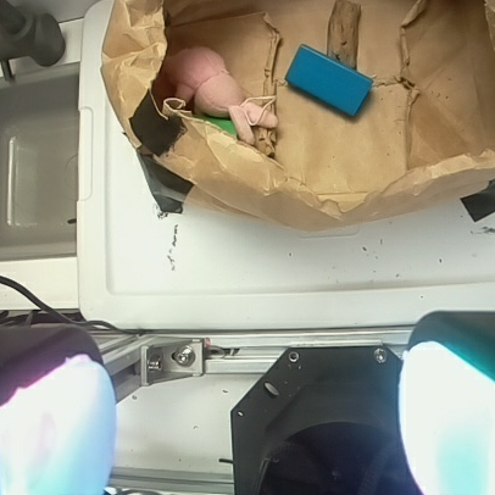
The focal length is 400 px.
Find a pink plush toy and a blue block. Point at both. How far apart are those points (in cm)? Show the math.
Pink plush toy: pixel (199, 74), depth ≈ 29.7 cm
Blue block: pixel (315, 74), depth ≈ 29.9 cm
Offset across the image ≈ 8.6 cm
Depth offset = 29.9 − 29.7 = 0.2 cm
Straight-line distance = √(offset across the image² + depth offset²) = √(8.6² + 0.2²) = 8.6 cm
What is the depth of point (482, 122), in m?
0.29
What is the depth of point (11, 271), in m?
0.38
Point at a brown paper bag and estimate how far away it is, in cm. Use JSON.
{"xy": [456, 115], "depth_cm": 29.4}
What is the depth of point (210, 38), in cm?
33.2
